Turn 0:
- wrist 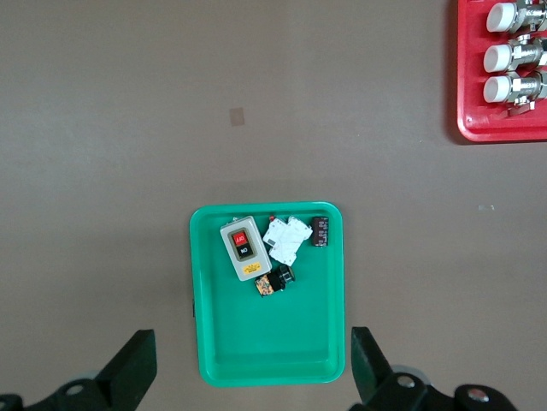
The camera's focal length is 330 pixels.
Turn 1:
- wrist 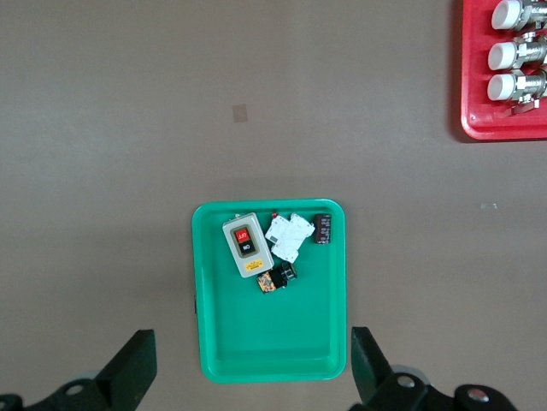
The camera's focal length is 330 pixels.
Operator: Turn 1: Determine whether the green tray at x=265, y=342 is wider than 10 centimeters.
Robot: yes
